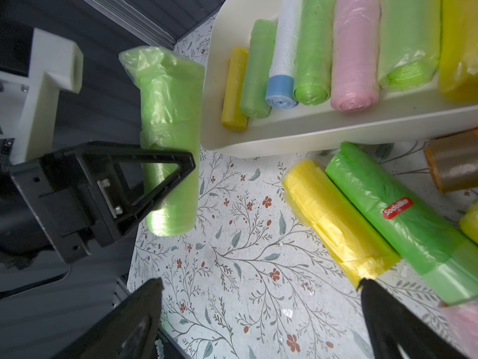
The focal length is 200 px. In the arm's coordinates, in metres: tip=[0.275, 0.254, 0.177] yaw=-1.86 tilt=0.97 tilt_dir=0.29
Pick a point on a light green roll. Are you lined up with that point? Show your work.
Light green roll: pixel (312, 81)
Where the gripper would land, going straight down: (346, 268)
Error right in the picture ≈ -0.013 m
Error up in the picture ≈ 0.192 m
Picture right, in the arm's axes = (cos(yaw), sin(yaw)) = (cos(-1.86), sin(-1.86)) = (-0.285, -0.958)
Picture up, in the arm's axes = (-sin(yaw), cos(yaw)) = (0.958, -0.285)
Move = error right × picture right + error up × picture up = -0.013 × (-0.285, -0.958) + 0.192 × (0.958, -0.285) = (0.188, -0.042) m
New position = tip + move = (0.275, 0.254) + (0.188, -0.042) = (0.463, 0.212) m
Length of the move = √(0.188² + (-0.042)²) = 0.193 m
Lined up (within 0.02 m)? 0.193 ≥ 0.02, so no
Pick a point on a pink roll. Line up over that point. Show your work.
Pink roll: pixel (356, 15)
Where the gripper would land, going straight down: (346, 268)
Error right in the picture ≈ 0.043 m
Error up in the picture ≈ 0.240 m
Picture right, in the arm's axes = (cos(yaw), sin(yaw)) = (cos(-1.86), sin(-1.86)) = (-0.285, -0.958)
Picture up, in the arm's axes = (-sin(yaw), cos(yaw)) = (0.958, -0.285)
Move = error right × picture right + error up × picture up = 0.043 × (-0.285, -0.958) + 0.240 × (0.958, -0.285) = (0.218, -0.110) m
New position = tip + move = (0.275, 0.254) + (0.218, -0.110) = (0.493, 0.144) m
Length of the move = √(0.218² + (-0.110)²) = 0.244 m
Lined up already (within 0.02 m)? 0.244 ≥ 0.02, so no
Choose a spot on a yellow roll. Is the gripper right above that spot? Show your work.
Yellow roll: pixel (364, 256)
Where the gripper would land, going straight down: (346, 268)
Error right in the picture ≈ 0.017 m
Error up in the picture ≈ 0.010 m
Picture right, in the arm's axes = (cos(yaw), sin(yaw)) = (cos(-1.86), sin(-1.86)) = (-0.285, -0.958)
Picture up, in the arm's axes = (-sin(yaw), cos(yaw)) = (0.958, -0.285)
Move = error right × picture right + error up × picture up = 0.017 × (-0.285, -0.958) + 0.010 × (0.958, -0.285) = (0.005, -0.019) m
New position = tip + move = (0.275, 0.254) + (0.005, -0.019) = (0.280, 0.235) m
Length of the move = √(0.005² + (-0.019)²) = 0.01965 m
Lined up (within 0.02 m)? 0.01965 < 0.02, so yes
